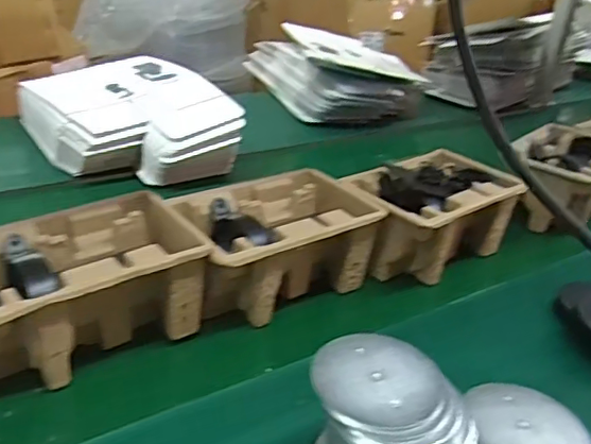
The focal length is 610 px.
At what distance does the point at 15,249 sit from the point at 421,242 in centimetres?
44.2

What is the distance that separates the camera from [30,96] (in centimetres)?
102.5

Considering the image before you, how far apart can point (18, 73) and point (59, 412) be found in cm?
123.7

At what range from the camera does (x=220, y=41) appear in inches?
83.01

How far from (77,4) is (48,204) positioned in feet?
4.369

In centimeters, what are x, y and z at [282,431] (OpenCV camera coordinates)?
(-1.0, 16.9, 49.4)

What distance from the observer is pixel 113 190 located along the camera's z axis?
921 mm

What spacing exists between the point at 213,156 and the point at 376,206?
1.157ft

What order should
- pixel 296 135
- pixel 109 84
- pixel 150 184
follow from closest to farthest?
pixel 150 184 → pixel 109 84 → pixel 296 135

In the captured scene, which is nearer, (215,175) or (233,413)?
(233,413)

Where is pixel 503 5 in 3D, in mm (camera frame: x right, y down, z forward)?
(708, -736, 2112)

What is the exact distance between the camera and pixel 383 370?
0.451 m

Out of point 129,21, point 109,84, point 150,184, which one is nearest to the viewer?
point 150,184

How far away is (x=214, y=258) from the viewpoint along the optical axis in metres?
0.575

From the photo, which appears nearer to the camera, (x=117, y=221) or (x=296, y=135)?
(x=117, y=221)

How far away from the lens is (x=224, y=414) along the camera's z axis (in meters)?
0.499

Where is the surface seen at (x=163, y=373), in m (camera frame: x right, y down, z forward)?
(-0.129, 0.149, 0.596)

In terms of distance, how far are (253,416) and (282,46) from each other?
3.866ft

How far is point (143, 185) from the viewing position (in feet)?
3.056

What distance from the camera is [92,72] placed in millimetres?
1088

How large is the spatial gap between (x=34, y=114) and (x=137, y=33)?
1.083m

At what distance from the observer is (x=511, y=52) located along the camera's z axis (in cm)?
143.1

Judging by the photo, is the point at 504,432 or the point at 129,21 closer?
the point at 504,432
